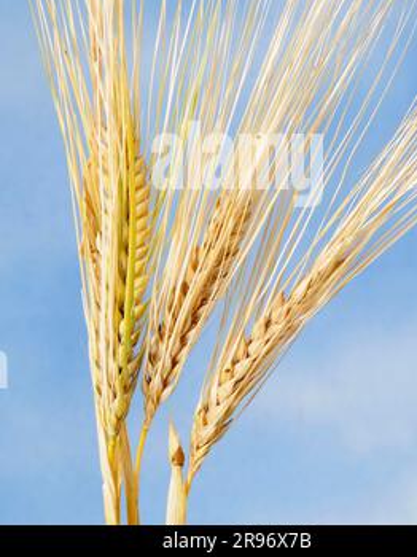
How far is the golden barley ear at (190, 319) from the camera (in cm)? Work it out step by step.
Opposite edges: (255, 198), (144, 421)
True size ≈ 7.0 cm
Size in the image = √((255 − 144)² + (421 − 198)²) = 249 px
Focal length ≈ 1770 px
Depth = focal length × true size ÷ size in the image = 1770 × 7.0 ÷ 249 = 49.8 cm
